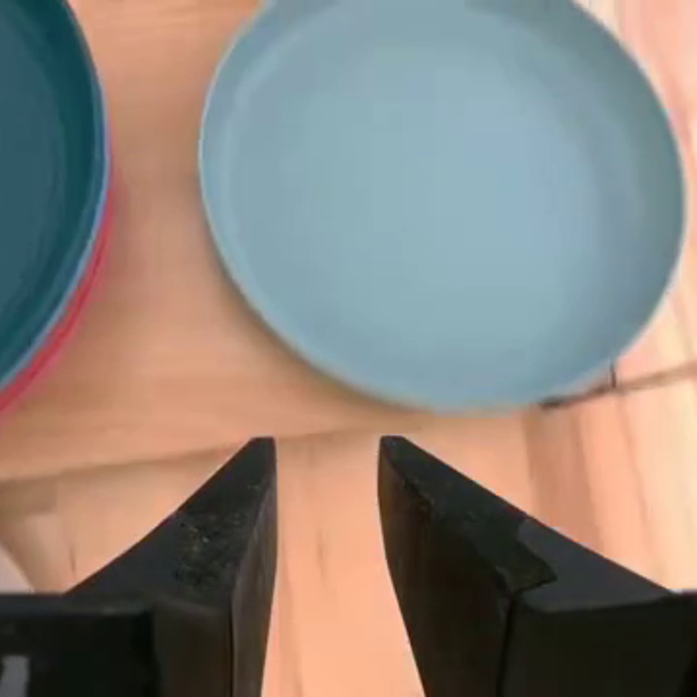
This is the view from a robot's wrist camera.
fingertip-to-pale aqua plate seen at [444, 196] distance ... 17.5 centimeters
